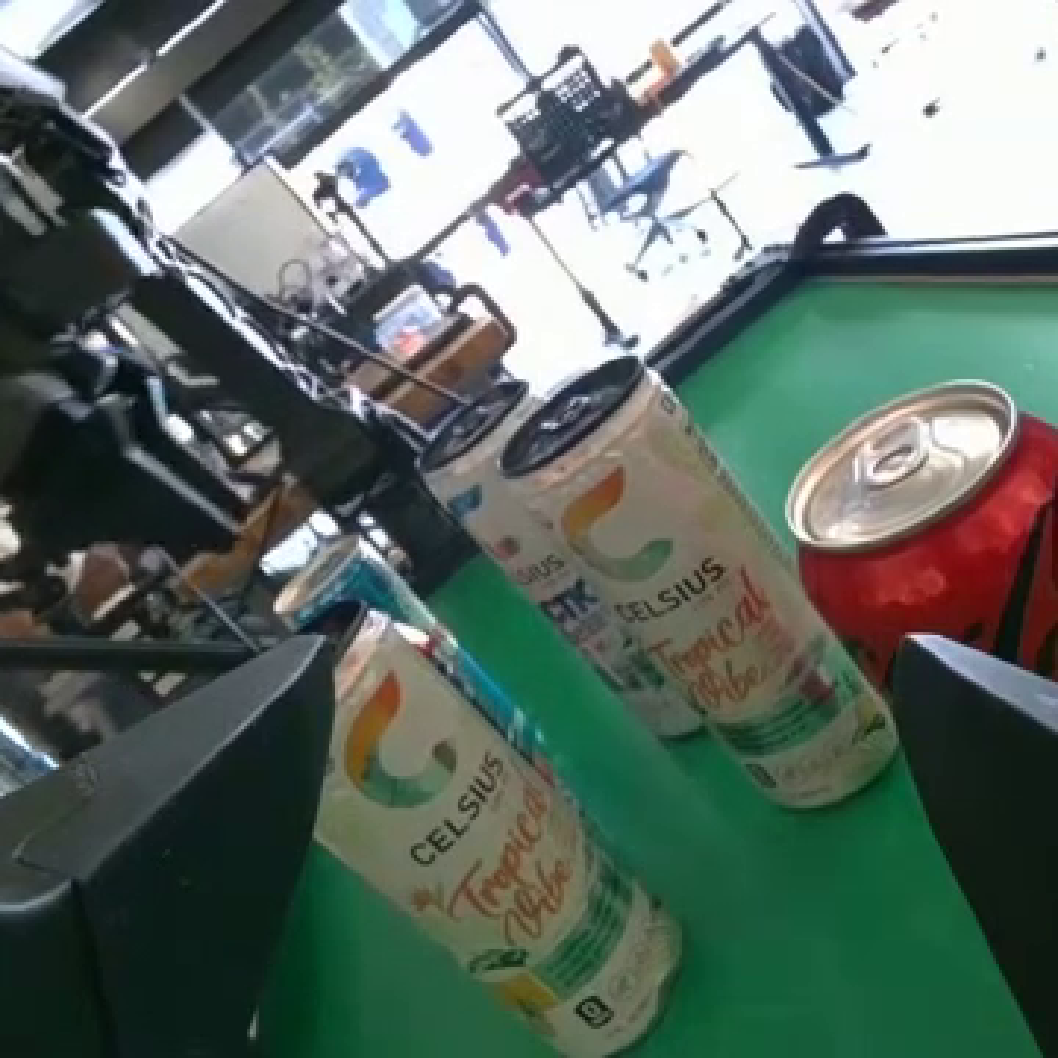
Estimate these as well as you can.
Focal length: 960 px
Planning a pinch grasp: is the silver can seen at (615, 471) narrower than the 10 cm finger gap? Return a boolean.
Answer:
True
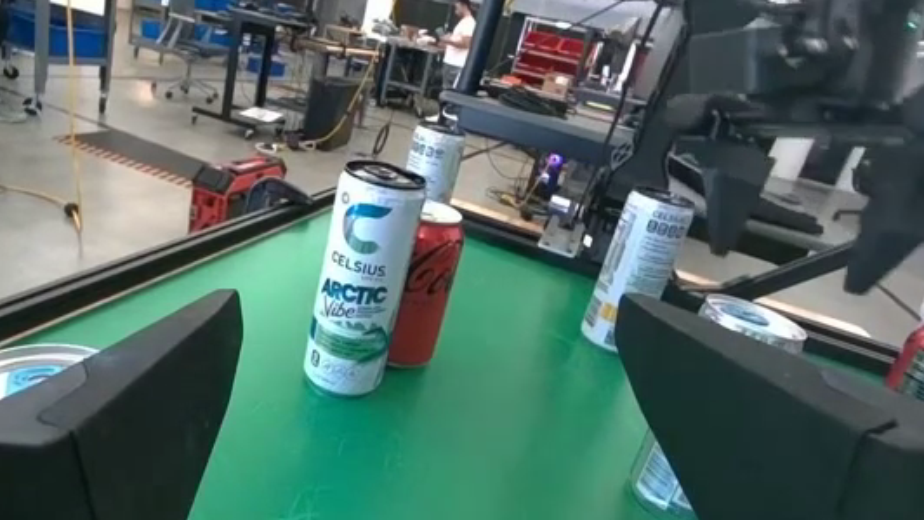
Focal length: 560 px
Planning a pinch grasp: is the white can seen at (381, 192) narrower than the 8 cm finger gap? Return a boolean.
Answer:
True
